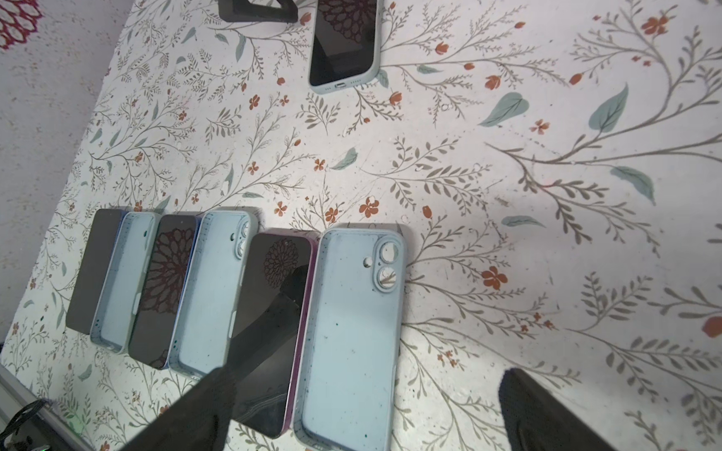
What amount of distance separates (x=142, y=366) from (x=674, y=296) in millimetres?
439

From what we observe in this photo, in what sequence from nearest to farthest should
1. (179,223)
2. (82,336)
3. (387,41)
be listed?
(387,41) < (179,223) < (82,336)

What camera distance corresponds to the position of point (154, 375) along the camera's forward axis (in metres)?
0.290

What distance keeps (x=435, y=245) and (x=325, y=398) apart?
5.28 inches

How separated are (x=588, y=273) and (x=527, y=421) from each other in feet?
0.394

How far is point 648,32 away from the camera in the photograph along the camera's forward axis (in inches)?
6.78

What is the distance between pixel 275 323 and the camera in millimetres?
234

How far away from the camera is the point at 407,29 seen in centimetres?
25.4

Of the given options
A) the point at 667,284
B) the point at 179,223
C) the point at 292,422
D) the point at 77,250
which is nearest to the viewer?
the point at 667,284

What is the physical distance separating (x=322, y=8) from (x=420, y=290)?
0.286 metres

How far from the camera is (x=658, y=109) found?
161mm

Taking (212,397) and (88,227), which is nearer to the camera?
(212,397)

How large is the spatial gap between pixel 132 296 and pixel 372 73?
352mm

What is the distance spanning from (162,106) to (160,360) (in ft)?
1.056

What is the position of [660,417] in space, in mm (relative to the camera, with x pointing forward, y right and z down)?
(133, 150, 90)

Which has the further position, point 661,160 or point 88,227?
point 88,227

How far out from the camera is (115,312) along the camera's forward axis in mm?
337

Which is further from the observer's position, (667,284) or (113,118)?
(113,118)

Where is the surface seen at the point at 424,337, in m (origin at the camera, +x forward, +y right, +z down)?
(0.189, 0.044, 0.072)

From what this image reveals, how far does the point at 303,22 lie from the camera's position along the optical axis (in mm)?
319

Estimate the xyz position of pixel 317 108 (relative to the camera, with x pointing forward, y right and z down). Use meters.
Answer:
(0.280, -0.043, -0.110)

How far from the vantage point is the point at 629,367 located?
0.142 meters

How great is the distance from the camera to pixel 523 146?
0.621 feet
